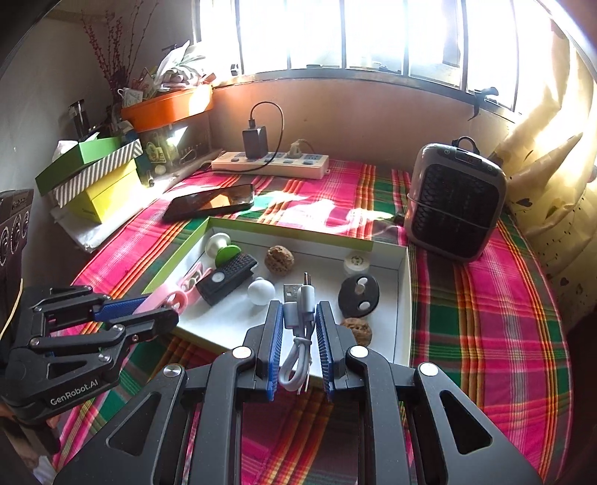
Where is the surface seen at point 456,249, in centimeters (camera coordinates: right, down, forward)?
(19.3, -0.2, 22.9)

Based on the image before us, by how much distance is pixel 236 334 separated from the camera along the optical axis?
0.196 meters

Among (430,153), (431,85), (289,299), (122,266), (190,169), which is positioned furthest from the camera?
(190,169)

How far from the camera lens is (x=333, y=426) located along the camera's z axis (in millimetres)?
134

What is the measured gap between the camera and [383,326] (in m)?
0.193

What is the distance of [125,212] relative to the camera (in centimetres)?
39.9

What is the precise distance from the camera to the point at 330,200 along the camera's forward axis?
1.178 feet

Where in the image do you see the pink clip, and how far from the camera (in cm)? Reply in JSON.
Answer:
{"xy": [161, 296], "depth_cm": 14.1}

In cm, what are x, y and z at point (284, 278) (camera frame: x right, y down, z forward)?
(-1.3, 3.0, 24.2)

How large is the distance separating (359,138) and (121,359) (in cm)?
56.7

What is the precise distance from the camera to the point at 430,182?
0.700ft

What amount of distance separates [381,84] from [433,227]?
36.5cm

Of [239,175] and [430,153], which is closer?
[430,153]

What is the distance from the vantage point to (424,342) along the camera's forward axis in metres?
0.178

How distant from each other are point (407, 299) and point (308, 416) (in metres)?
0.127

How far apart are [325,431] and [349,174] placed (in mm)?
432

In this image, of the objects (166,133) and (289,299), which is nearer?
(289,299)

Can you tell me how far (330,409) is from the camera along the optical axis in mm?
145

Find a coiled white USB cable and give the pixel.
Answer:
[299,336]
